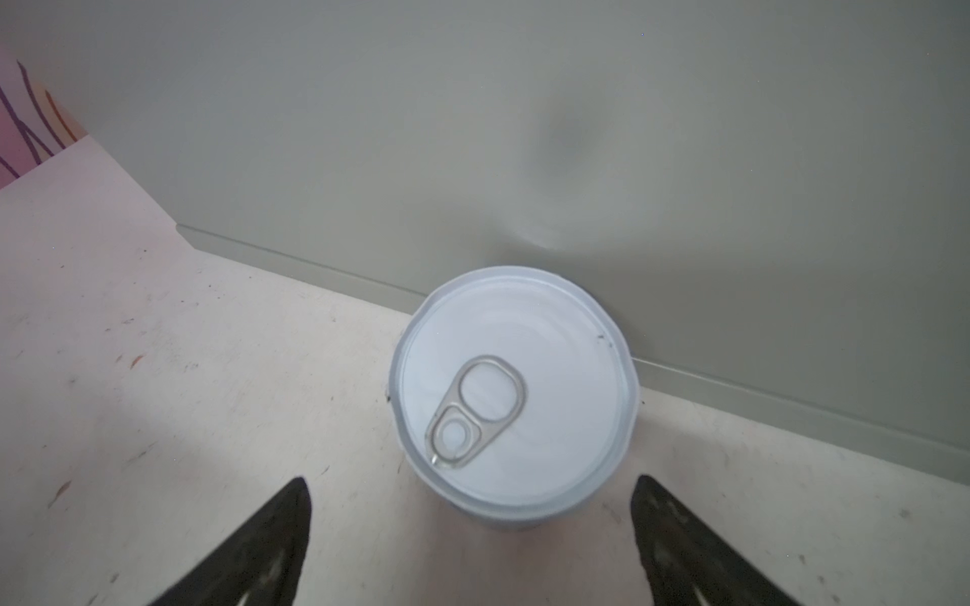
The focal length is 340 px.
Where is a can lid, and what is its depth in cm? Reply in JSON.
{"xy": [513, 388], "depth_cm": 10.2}
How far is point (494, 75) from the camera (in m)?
0.082
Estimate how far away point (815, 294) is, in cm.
9.4
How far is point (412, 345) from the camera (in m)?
0.112
